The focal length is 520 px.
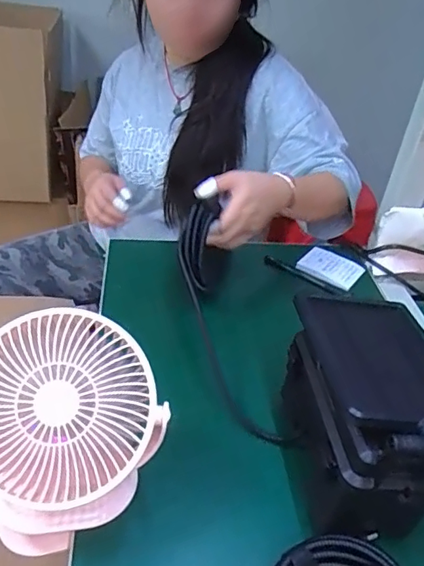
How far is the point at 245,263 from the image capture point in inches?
32.45

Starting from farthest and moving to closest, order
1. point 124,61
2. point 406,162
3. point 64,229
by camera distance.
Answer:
point 64,229, point 124,61, point 406,162

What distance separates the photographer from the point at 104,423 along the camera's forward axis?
401mm

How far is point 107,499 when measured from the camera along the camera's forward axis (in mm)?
448

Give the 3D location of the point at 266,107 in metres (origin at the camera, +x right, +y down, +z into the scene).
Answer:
(0.088, -0.285, 0.838)

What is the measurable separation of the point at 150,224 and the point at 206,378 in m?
0.45

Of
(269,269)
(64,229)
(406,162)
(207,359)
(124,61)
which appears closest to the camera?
(207,359)

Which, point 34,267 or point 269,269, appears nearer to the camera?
point 269,269

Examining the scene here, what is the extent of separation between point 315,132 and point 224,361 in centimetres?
42.4

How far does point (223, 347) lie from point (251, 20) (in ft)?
1.79

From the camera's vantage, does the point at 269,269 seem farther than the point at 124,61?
No

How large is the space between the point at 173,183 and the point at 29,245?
361 millimetres

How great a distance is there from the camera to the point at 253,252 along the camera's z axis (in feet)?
2.70

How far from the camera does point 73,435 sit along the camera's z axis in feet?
1.30

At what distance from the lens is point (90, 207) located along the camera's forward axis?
0.86 metres

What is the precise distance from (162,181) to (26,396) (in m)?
0.61

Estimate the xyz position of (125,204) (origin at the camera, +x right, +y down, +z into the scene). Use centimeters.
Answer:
(-14.5, -13.2, 85.7)

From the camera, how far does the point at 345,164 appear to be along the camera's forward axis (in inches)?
32.47

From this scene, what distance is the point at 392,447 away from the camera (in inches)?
14.62

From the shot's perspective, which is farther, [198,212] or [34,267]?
[34,267]

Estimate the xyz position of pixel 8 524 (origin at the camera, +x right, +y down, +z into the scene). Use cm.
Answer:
(-16.8, 19.8, 42.3)

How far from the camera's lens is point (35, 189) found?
5.094 feet

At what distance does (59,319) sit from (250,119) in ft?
1.84
